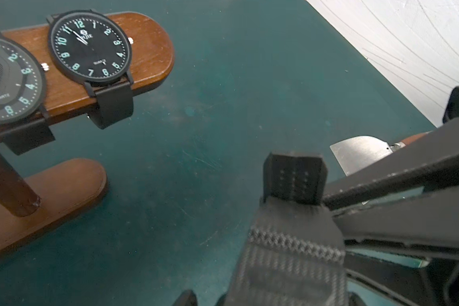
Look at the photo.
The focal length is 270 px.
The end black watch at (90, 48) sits 15 cm from the camera.
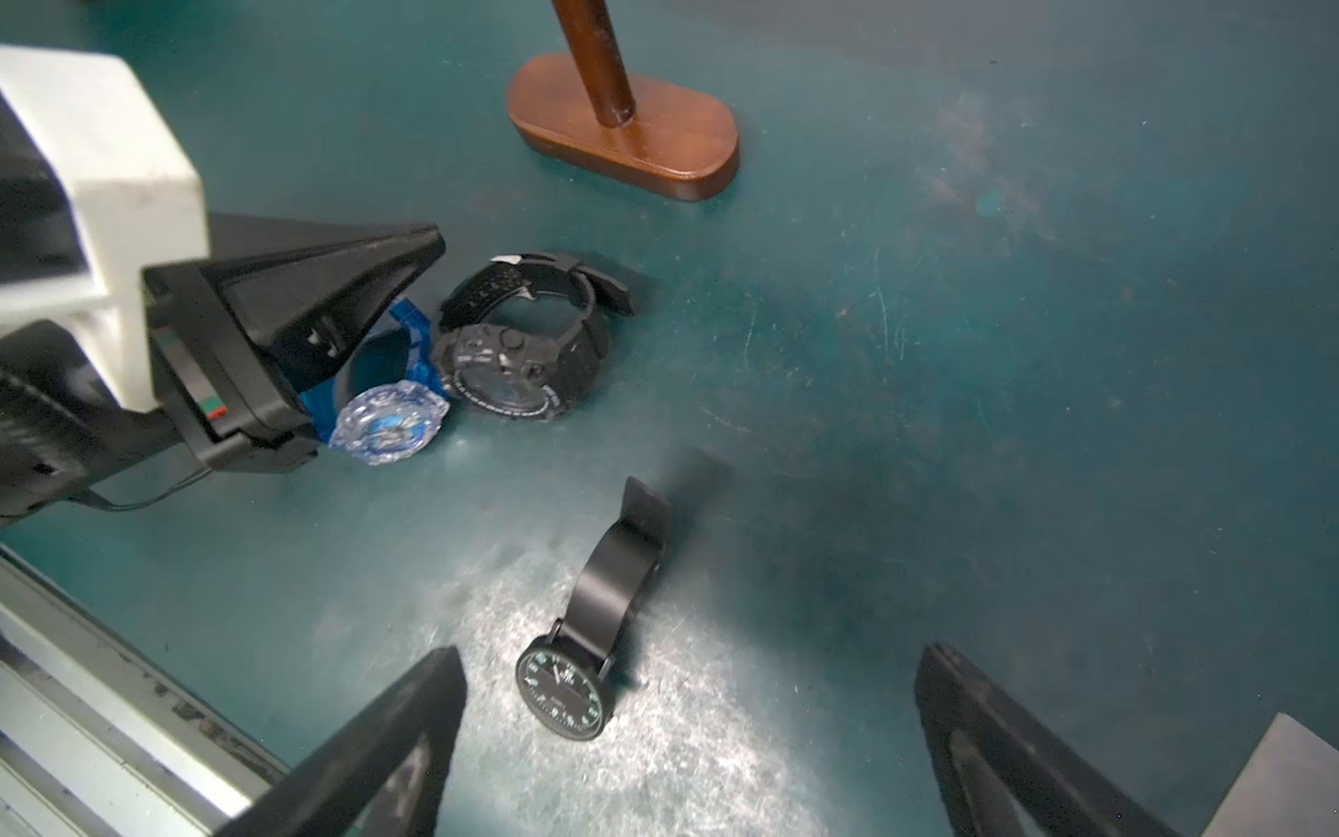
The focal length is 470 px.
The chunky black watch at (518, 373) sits 18 cm from the camera.
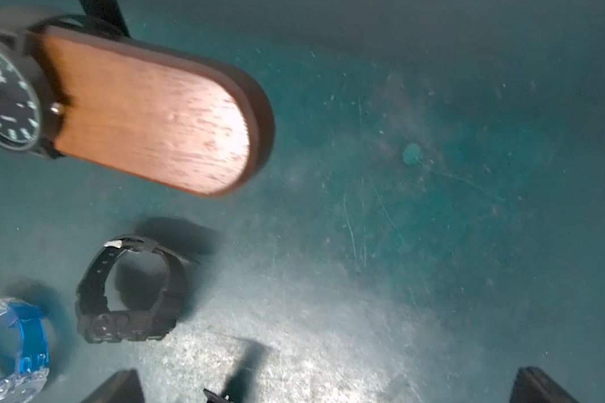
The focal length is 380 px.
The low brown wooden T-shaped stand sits 14 cm from the camera.
